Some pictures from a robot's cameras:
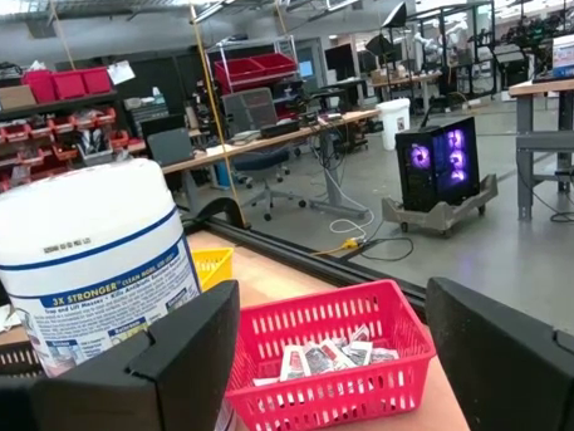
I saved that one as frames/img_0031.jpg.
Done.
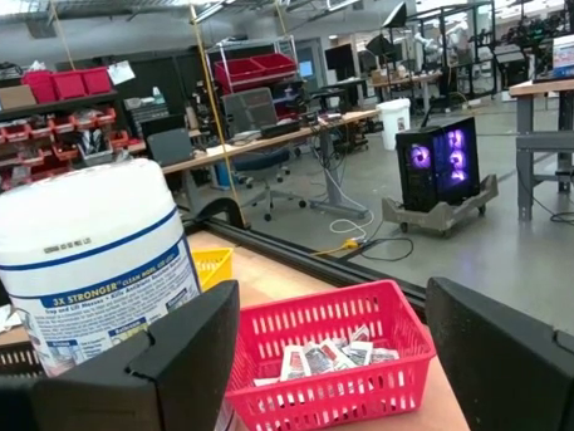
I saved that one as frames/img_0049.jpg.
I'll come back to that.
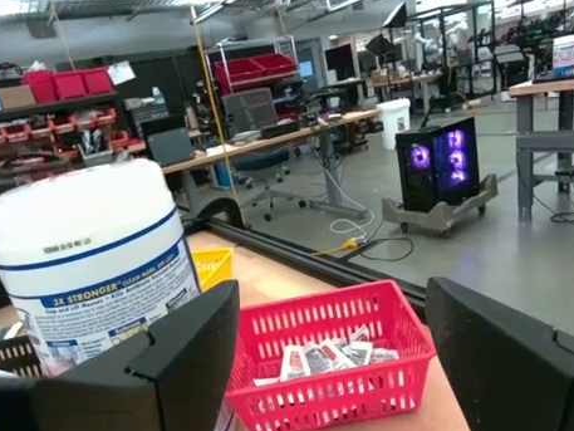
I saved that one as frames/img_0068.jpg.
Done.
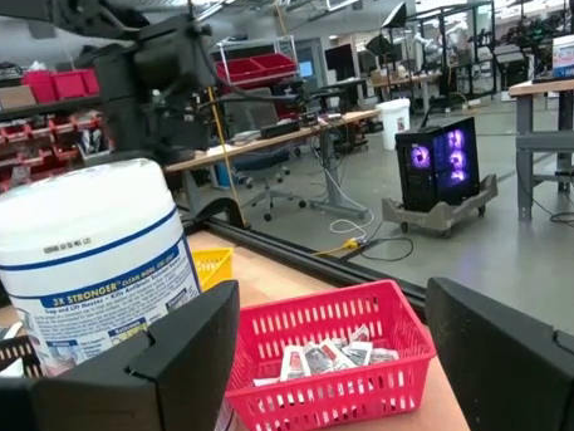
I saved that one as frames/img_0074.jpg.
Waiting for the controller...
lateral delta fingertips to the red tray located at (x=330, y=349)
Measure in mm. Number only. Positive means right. 23
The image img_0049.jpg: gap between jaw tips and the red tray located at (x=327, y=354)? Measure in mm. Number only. 242
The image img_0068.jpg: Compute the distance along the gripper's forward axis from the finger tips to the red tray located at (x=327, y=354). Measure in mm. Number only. 179
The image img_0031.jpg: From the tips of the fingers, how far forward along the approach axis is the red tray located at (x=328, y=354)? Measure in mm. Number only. 179
